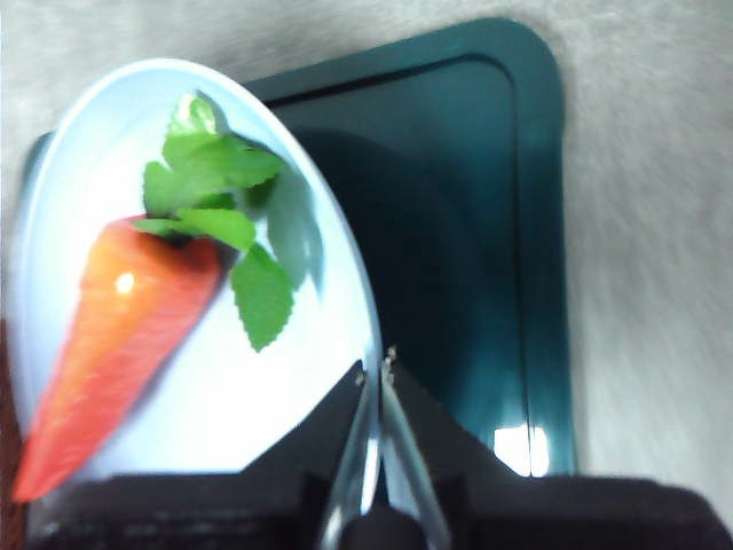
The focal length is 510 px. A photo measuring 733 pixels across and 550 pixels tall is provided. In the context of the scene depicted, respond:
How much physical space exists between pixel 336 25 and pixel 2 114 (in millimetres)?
228

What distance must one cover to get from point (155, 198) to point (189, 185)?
0.064ft

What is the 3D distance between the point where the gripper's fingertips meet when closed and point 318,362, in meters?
0.044

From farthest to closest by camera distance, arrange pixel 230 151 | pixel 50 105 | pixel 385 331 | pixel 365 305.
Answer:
1. pixel 50 105
2. pixel 385 331
3. pixel 230 151
4. pixel 365 305

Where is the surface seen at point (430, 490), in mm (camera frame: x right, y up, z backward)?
(8, -33, -77)

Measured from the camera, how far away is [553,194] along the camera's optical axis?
153 mm

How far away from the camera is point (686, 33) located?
144mm

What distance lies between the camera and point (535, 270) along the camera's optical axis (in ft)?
0.508

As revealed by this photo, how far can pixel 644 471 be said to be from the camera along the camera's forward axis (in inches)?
5.85

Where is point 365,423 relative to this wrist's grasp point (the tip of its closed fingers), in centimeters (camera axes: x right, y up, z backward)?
(-0.3, -0.3, 1.1)

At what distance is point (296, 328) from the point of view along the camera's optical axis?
16.8 centimetres

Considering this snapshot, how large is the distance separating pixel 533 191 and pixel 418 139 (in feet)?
0.142

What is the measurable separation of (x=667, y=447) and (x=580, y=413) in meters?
0.024

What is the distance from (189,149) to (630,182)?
0.440 feet

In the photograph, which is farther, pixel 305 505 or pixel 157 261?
pixel 157 261

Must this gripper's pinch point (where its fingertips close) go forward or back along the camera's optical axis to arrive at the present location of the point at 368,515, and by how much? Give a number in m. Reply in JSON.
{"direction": "back", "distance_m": 0.059}

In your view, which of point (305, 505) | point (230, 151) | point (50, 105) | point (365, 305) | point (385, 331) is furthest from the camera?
point (50, 105)

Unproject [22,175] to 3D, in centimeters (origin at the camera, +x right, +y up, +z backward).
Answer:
(-19.6, 5.4, -28.7)

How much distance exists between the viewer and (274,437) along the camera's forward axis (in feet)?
0.579

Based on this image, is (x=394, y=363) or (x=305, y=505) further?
(x=394, y=363)

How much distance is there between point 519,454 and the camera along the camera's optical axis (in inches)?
6.25

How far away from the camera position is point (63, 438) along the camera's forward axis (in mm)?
190

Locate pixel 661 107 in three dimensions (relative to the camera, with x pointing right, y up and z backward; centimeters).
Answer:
(8.1, 4.7, -14.6)

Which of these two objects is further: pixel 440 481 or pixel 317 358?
pixel 317 358

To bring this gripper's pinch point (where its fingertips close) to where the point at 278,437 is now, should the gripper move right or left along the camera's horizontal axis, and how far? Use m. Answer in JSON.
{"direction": "left", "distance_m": 0.034}

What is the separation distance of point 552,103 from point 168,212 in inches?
4.93

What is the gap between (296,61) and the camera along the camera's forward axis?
0.652ft
